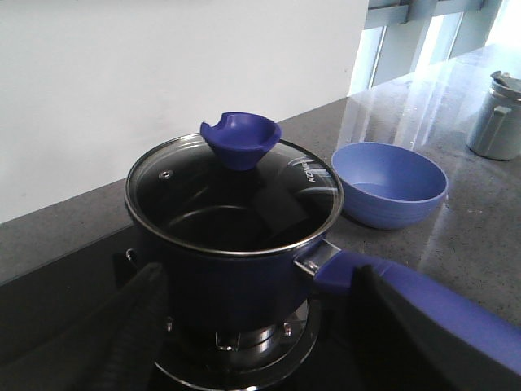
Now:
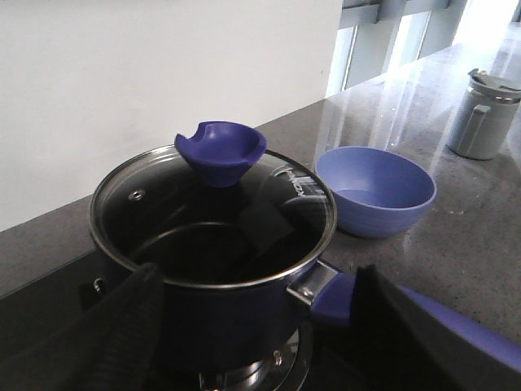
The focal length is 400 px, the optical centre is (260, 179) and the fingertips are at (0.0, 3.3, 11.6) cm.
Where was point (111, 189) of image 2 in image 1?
[143, 169]
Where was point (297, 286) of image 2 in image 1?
[303, 259]
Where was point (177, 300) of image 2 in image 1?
[197, 264]
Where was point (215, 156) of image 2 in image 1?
[235, 142]
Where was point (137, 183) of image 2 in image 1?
[167, 165]
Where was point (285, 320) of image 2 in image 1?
[292, 291]
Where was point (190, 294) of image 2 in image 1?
[208, 258]
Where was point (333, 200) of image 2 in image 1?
[341, 187]
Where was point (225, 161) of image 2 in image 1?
[243, 147]
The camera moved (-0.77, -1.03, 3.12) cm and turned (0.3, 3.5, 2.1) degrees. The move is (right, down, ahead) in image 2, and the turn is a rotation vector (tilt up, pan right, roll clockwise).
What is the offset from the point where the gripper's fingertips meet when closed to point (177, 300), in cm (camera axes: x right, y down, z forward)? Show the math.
In image 1: (197, 264)
Lens distortion: small
With the camera's turn undone = (197, 264) rotated by (-0.3, -3.5, -2.1) degrees = (175, 270)
Disparity in y = 270 - 300 = -30 px
Pixels from centre = 270 - 179 = 91 px
Depth = (focal length * move down - pixels from centre * move ahead) / disparity = (400 * (-1.03) - 91 * 3.12) / (-30) = (-412 - 283.92) / (-30) = -695.92 / (-30) = 23.2 cm
Right of the camera = (x - centre x) * depth / focal length = (177 - 260) * 23.2 / 400 = -4.8 cm
Down from the camera = (y - centre y) * depth / focal length = (300 - 179) * 23.2 / 400 = 7.0 cm
Offset = (right, down, depth) - fingertips = (-4.8, 7.0, 23.2) - (0.0, 3.3, 11.6) = (-4.8, 3.7, 11.6) cm
Would the fingertips close on that exact spot? no
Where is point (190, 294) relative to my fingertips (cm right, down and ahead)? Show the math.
In image 1: (208, 258)
Lens distortion: small
With the camera's turn undone = (208, 258) rotated by (-0.3, -3.5, -2.1) degrees = (186, 263)
Disparity in y = 263 - 294 = -31 px
Pixels from centre = 263 - 179 = 84 px
Depth = (focal length * move down - pixels from centre * move ahead) / disparity = (400 * (-1.03) - 84 * 3.12) / (-31) = (-412 - 262.08) / (-31) = -674.08 / (-31) = 21.7 cm
Right of the camera = (x - centre x) * depth / focal length = (190 - 260) * 21.7 / 400 = -3.8 cm
Down from the camera = (y - centre y) * depth / focal length = (294 - 179) * 21.7 / 400 = 6.2 cm
Offset = (right, down, depth) - fingertips = (-3.8, 6.2, 21.7) - (0.0, 3.3, 11.6) = (-3.8, 2.9, 10.1) cm
Would the fingertips close on that exact spot? no
